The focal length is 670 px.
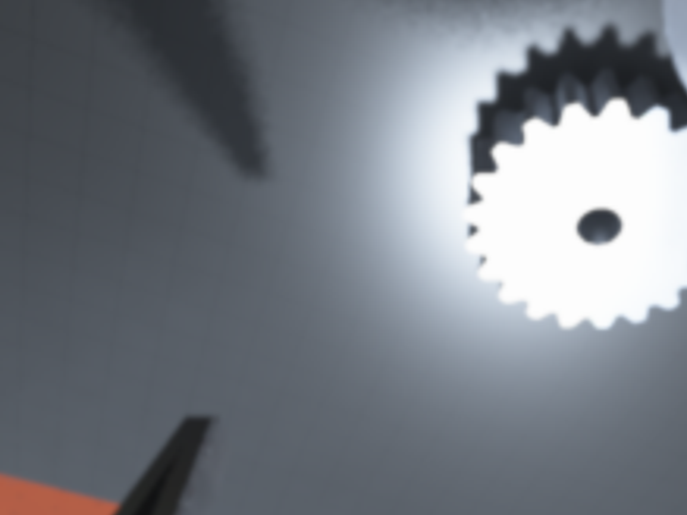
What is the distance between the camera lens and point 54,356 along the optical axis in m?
0.21

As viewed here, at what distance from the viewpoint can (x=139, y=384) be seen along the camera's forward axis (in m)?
0.21

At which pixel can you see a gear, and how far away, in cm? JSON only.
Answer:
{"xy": [591, 171], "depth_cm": 12.2}

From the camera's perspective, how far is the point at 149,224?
173 millimetres

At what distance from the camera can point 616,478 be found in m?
0.20
